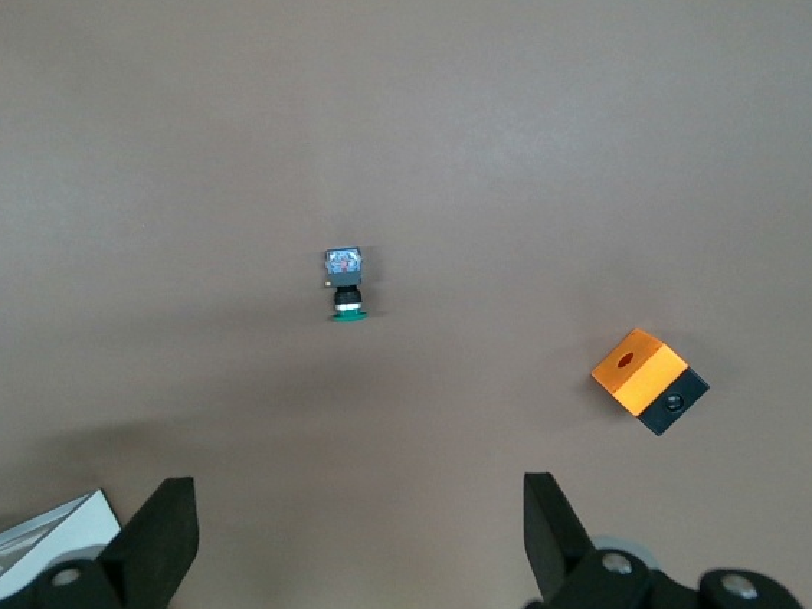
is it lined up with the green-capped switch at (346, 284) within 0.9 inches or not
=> no
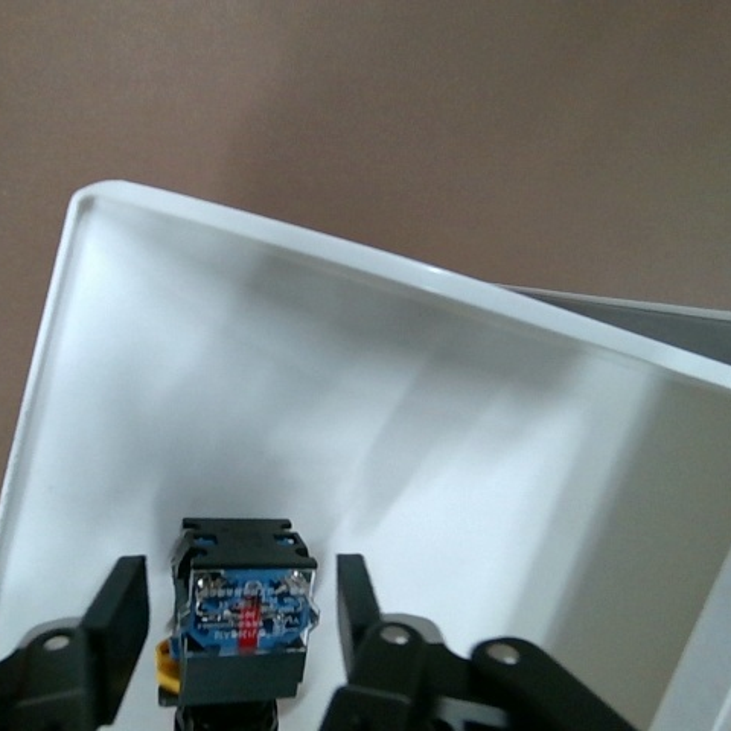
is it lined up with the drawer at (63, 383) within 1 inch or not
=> no
